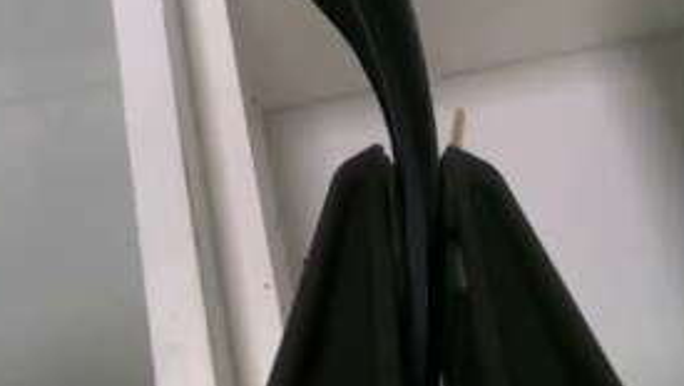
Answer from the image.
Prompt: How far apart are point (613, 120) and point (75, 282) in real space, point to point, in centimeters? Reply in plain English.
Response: Just about 57.7 centimeters.

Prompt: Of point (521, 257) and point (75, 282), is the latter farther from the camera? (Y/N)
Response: Y.

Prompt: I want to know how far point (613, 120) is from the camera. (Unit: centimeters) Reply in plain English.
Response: Its depth is about 38.5 centimeters.

